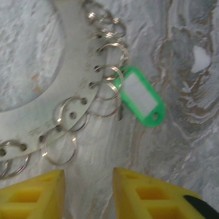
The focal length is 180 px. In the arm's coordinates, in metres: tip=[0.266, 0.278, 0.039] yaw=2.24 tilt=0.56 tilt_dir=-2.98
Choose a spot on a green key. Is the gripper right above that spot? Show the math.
Green key: at (141, 101)
Where the gripper would land: (79, 166)
Offset right in the image ≈ 0.045 m
Offset up in the image ≈ 0.042 m
Image right, in the arm's axes = (cos(yaw), sin(yaw)) = (cos(2.24), sin(2.24)) = (-0.620, 0.784)
Image up, in the arm's axes = (-sin(yaw), cos(yaw)) = (-0.784, -0.620)
Move = offset right * image right + offset up * image up = 0.045 * (-0.620, 0.784) + 0.042 * (-0.784, -0.620) = (-0.061, 0.009) m
Goal = tip + move = (0.266, 0.278) + (-0.061, 0.009) = (0.205, 0.287) m
Distance to move = sqrt((-0.061)^2 + 0.009^2) = 0.062 m
Lined up (within 0.02 m)? 0.062 >= 0.02, so no
